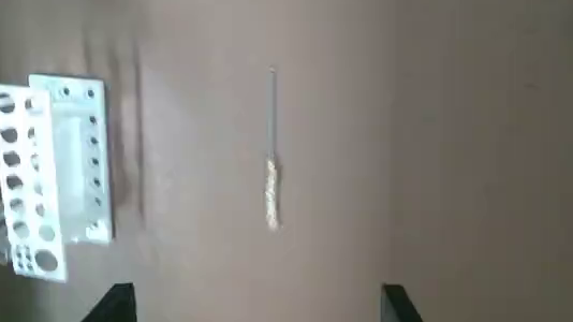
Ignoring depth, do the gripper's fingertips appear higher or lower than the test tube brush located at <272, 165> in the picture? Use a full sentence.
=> In the picture, the gripper's fingertips appear lower than the test tube brush located at <272, 165>.
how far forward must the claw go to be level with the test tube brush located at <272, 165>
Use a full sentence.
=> Measured along the approach axis, the fingertips are short of the test tube brush located at <272, 165> by 33.8 cm.
